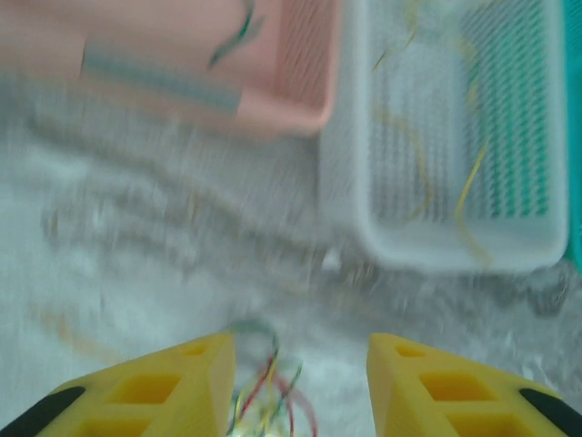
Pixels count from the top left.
Left/right direction to push the white basket @ (497,100) to the pink basket @ (112,55): left.
Relative to the pink basket @ (112,55), the white basket @ (497,100) in camera depth is farther.
